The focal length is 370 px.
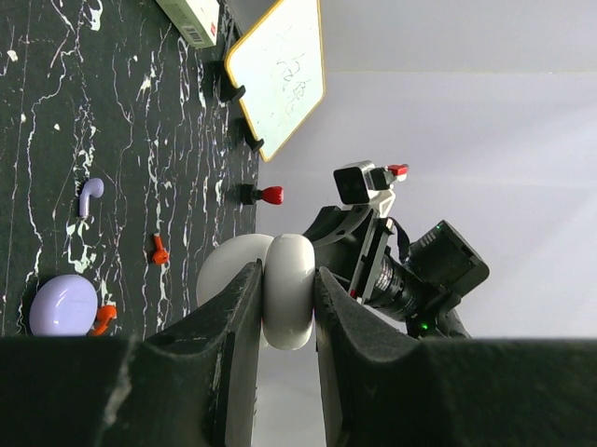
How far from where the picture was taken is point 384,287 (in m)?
0.363

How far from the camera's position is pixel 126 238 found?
0.339 meters

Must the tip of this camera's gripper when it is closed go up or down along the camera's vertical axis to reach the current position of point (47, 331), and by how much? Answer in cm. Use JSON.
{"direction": "down", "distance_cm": 4.9}

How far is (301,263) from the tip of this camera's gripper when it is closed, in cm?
1.4

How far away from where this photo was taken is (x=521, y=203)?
75.8 centimetres

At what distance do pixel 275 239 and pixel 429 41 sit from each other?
0.721 meters

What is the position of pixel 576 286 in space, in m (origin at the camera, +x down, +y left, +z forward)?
(0.122, -0.577, 0.730)

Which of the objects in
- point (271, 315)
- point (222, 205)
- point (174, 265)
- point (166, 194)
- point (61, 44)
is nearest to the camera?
point (271, 315)

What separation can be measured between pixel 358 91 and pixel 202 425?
0.861 metres

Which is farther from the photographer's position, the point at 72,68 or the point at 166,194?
the point at 166,194

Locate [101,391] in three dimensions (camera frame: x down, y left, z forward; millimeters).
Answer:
(15, 17, 32)

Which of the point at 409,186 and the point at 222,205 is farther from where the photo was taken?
the point at 409,186

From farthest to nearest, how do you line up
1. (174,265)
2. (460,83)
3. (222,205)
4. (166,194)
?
(460,83) → (222,205) → (174,265) → (166,194)

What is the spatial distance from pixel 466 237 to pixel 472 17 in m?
0.416

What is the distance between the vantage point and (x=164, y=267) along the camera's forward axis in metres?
0.413

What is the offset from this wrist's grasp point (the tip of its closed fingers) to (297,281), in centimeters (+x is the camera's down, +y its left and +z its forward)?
(0.1, -0.4, -1.6)

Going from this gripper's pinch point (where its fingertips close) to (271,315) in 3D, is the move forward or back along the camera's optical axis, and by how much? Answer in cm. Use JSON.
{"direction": "back", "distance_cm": 1.8}

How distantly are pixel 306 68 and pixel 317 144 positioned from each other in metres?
0.197

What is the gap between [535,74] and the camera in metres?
0.775

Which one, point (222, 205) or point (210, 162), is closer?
point (210, 162)

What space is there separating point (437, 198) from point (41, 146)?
73.1 centimetres

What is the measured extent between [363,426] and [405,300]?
0.342 meters

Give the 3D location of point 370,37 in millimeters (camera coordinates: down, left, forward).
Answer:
(-367, -154, 706)

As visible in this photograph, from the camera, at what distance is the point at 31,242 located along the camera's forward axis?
236mm

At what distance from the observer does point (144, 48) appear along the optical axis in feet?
1.159

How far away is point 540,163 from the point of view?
0.757 meters

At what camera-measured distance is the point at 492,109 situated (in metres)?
0.782
